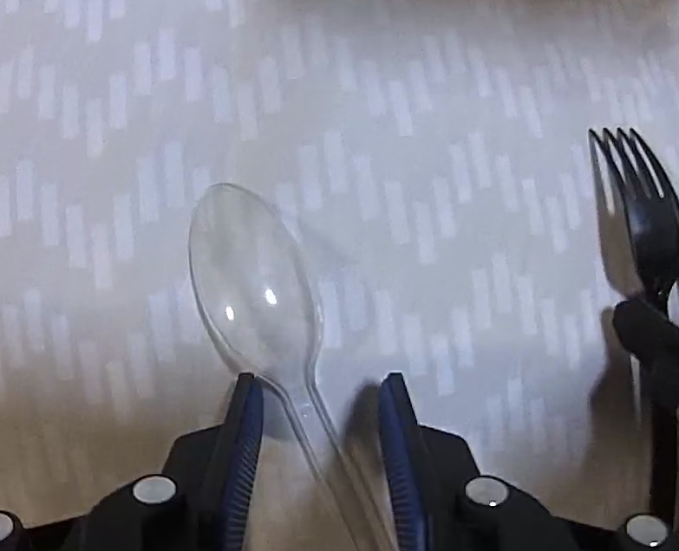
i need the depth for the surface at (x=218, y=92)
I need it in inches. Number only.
5.1

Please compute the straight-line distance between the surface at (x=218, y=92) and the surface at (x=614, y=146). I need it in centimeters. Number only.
12.0

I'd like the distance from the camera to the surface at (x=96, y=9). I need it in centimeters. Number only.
12.6

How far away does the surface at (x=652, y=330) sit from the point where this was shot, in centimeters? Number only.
12.8

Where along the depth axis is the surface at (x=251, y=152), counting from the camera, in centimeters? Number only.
13.1

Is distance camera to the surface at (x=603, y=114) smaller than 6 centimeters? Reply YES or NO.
NO.

